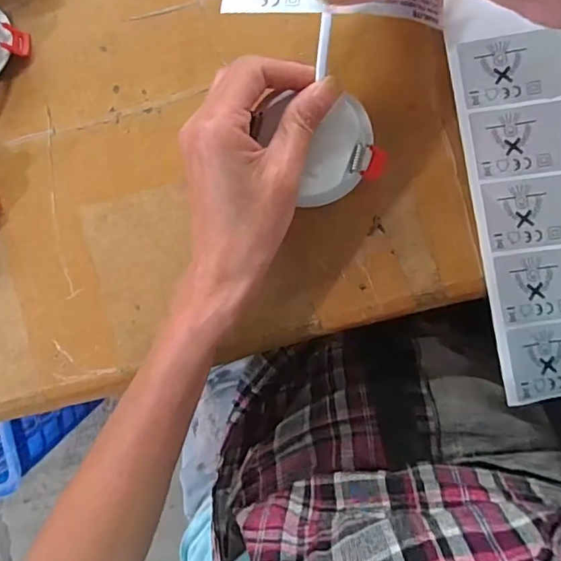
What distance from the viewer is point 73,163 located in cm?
32.4

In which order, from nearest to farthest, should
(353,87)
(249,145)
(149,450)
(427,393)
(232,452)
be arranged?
(249,145)
(149,450)
(353,87)
(427,393)
(232,452)

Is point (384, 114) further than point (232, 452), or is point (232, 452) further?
point (232, 452)

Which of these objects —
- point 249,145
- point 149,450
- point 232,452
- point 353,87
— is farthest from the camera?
point 232,452

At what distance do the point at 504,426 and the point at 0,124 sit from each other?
39.4 centimetres

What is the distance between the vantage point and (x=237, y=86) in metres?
0.232

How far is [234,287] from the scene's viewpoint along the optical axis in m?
0.257

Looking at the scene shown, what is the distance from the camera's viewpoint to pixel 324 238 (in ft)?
1.057

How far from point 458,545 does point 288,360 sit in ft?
0.737

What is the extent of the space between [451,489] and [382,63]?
0.247 m

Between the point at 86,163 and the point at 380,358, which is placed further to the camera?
the point at 380,358

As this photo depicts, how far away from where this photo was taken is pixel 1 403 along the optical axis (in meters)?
0.338

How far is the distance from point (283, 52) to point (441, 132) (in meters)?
0.112

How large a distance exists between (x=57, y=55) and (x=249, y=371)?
290mm

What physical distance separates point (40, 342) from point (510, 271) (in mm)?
300

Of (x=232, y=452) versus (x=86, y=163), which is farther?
(x=232, y=452)

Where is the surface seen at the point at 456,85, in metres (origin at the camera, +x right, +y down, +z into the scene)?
(0.102, -0.118, 0.303)

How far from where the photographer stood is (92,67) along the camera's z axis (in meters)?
0.314

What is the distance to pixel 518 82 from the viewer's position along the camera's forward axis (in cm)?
30.3

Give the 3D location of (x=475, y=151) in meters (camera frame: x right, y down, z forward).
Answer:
(0.111, -0.079, 0.306)

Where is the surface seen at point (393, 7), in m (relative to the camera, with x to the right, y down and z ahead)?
(0.055, -0.137, 0.244)

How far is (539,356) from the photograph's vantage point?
322 mm

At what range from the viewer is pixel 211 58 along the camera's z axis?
317mm
